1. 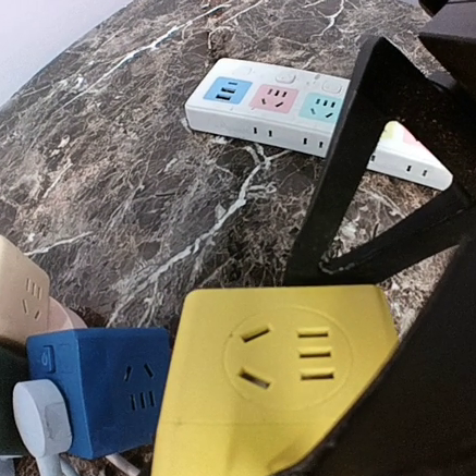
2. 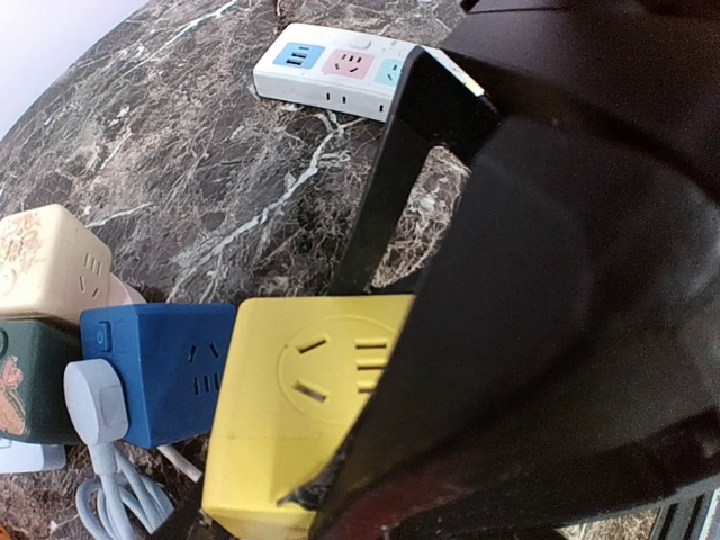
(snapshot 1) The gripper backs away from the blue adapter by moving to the right.
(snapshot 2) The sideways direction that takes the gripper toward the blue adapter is left.
